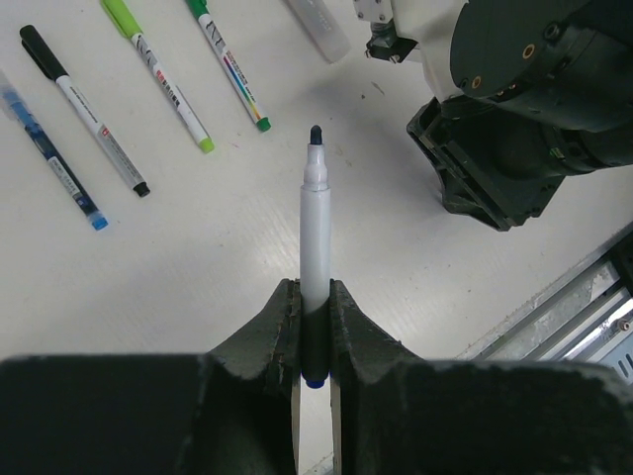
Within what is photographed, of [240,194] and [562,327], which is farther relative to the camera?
[562,327]

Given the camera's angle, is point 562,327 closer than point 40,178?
No

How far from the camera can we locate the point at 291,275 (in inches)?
12.04

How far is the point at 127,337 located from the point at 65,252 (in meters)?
0.074

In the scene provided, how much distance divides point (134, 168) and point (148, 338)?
0.124m

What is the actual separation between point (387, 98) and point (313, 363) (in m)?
0.276

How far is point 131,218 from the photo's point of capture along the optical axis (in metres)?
0.284

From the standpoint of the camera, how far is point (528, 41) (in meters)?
0.117

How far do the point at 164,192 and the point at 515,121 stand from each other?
0.779ft

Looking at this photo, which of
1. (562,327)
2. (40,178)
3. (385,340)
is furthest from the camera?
(562,327)

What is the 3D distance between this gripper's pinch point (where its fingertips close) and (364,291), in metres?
0.174

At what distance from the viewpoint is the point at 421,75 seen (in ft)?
1.125

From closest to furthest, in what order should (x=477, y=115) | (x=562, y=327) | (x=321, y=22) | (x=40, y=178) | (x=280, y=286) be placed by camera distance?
(x=280, y=286), (x=477, y=115), (x=40, y=178), (x=321, y=22), (x=562, y=327)

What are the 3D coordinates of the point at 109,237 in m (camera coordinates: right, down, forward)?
(-0.151, -0.003, 0.280)

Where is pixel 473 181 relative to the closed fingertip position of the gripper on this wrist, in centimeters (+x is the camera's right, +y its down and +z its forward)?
(9.9, -5.6, 9.7)

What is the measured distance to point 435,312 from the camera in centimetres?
33.0

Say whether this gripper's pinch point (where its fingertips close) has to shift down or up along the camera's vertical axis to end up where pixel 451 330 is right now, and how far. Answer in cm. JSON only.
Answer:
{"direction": "down", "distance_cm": 5.8}

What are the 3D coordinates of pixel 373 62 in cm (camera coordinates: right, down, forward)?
(4.9, -15.4, 33.4)

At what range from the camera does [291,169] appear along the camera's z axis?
0.312 meters

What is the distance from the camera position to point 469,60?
138 mm

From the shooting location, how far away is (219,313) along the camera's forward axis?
0.292 meters

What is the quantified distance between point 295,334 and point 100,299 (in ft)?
0.776

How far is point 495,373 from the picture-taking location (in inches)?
1.29

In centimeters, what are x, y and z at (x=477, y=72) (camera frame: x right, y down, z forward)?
(5.6, -5.9, 13.5)

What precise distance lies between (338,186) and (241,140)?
0.086m

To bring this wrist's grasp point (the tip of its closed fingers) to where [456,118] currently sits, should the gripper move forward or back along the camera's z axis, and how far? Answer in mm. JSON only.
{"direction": "forward", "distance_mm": 68}

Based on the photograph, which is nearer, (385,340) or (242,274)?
(385,340)
